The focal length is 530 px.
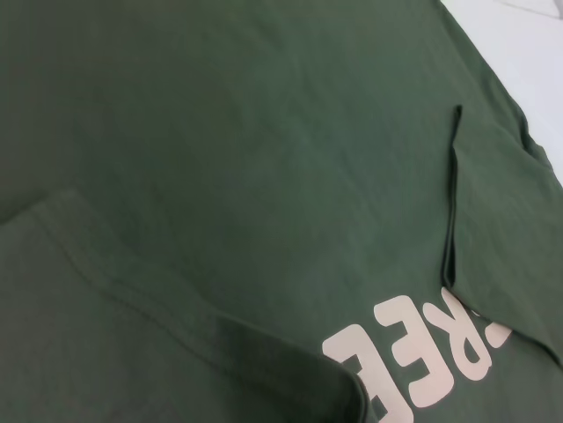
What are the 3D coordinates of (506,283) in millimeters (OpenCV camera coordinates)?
(147, 44, 346)

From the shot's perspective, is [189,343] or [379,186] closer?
[189,343]

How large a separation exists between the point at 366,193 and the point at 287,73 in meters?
0.087

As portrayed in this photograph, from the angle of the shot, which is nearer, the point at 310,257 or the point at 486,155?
the point at 310,257

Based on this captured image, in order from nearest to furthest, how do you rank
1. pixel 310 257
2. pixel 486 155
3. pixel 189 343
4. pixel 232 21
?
1. pixel 189 343
2. pixel 310 257
3. pixel 232 21
4. pixel 486 155

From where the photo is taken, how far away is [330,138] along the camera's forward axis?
316mm

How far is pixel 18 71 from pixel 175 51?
0.270 feet

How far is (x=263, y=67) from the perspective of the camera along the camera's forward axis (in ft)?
1.029

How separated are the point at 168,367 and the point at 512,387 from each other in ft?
0.693

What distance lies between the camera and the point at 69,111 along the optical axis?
227 mm

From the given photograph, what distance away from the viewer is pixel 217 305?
22.3 cm

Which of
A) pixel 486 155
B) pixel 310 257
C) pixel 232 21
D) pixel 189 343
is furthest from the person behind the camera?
pixel 486 155

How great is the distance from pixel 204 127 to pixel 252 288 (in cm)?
8.5

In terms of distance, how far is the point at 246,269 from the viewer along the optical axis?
0.786ft

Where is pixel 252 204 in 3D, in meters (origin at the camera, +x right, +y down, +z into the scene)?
(-0.011, -0.005, 0.259)

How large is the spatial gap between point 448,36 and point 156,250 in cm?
35.7

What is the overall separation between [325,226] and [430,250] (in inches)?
3.11

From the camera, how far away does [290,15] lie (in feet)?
1.169

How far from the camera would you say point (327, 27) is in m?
0.375

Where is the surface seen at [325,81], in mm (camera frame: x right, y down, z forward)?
(32, -85, 342)

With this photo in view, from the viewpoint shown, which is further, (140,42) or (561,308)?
(561,308)

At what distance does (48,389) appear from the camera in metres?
0.176

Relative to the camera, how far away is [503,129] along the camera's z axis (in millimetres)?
424
